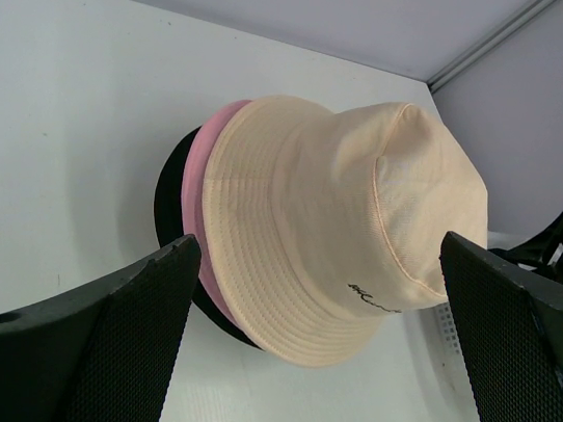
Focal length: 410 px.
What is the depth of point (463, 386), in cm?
61.6
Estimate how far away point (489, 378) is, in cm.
10.6
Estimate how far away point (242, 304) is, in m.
0.321
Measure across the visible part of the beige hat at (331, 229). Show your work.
Real span ~ 22.4 cm
Edge pixels: (251, 100), (384, 315)
Span in pixels = sqrt((384 - 251)**2 + (315 - 100)**2) = 253 px
